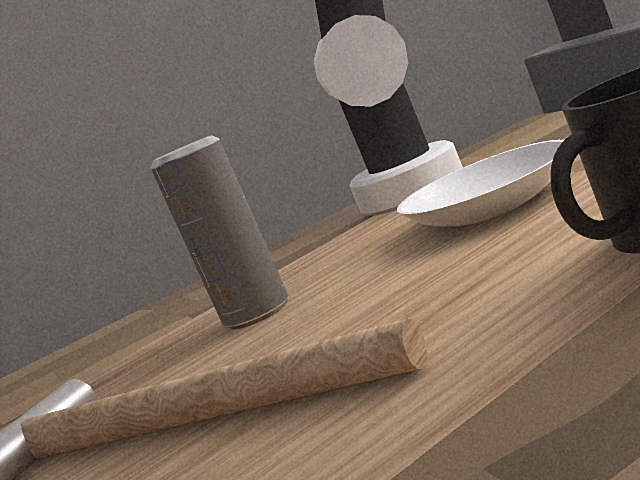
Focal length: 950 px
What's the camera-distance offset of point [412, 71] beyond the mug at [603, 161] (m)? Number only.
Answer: 3.477
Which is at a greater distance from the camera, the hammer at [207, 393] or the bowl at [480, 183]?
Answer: bowl
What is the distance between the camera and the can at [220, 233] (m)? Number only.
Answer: 0.666
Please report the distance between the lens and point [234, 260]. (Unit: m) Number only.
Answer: 0.670
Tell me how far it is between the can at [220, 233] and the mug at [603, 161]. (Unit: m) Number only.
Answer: 0.284
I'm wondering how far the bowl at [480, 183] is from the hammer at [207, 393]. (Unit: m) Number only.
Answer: 0.352
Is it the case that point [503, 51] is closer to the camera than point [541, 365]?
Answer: No
